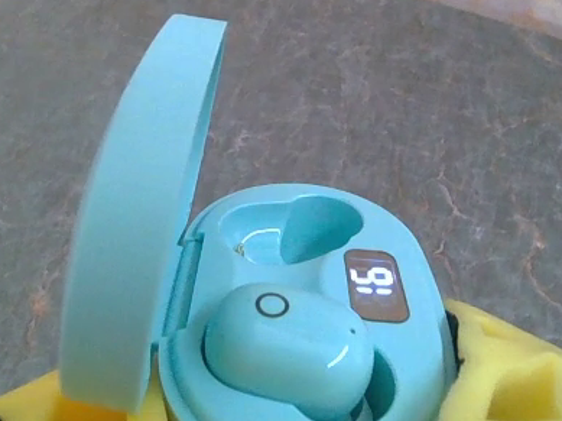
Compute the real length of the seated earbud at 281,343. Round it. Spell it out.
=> two centimetres
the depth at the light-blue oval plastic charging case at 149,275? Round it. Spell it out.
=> five centimetres
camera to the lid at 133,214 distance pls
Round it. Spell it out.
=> five centimetres
